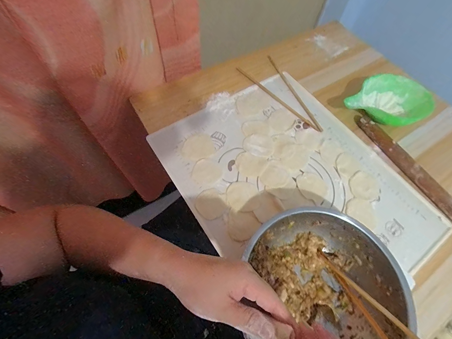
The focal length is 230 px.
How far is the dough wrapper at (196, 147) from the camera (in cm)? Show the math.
Edges: (181, 153), (213, 142)
Physical span ~ 7.2 cm
Span in the image = sqrt((213 - 181)**2 + (153 - 142)**2) = 34 px
Distance = focal length * physical span / span in the image = 230 * 7.2 / 34 = 48.7 cm
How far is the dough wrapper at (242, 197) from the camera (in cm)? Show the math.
Edges: (228, 206), (252, 184)
Physical span ~ 6.3 cm
Span in the image = sqrt((252 - 228)**2 + (206 - 184)**2) = 33 px
Distance = focal length * physical span / span in the image = 230 * 6.3 / 33 = 43.9 cm
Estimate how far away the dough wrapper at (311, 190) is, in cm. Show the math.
Edges: (296, 177), (326, 194)
Physical span ~ 6.9 cm
Span in the image = sqrt((326 - 296)**2 + (194 - 177)**2) = 34 px
Distance = focal length * physical span / span in the image = 230 * 6.9 / 34 = 46.7 cm
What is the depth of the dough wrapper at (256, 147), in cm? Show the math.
Edges: (242, 145), (274, 145)
Physical span ~ 6.8 cm
Span in the image = 274 - 242 = 32 px
Distance = focal length * physical span / span in the image = 230 * 6.8 / 32 = 48.9 cm
